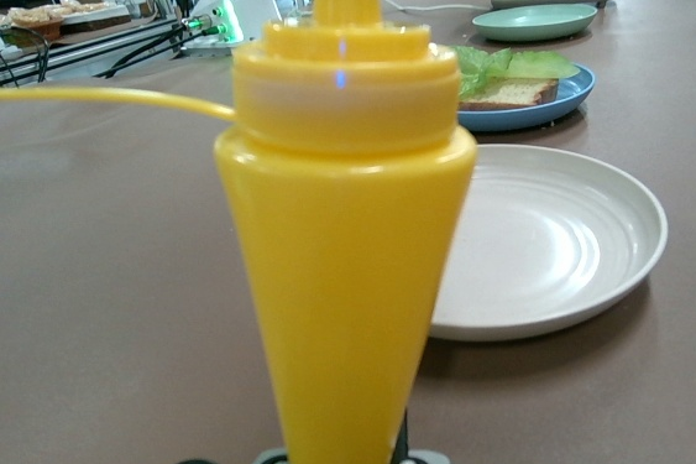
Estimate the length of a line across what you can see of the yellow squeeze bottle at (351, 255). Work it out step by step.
Physical size ~ 3.3 cm
Edge pixels: (248, 279), (451, 233)
Apparent size = sqrt((451 - 248)**2 + (279 - 233)**2) = 208 px
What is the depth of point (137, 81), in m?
0.824
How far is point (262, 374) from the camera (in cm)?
22.9
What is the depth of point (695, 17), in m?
0.764
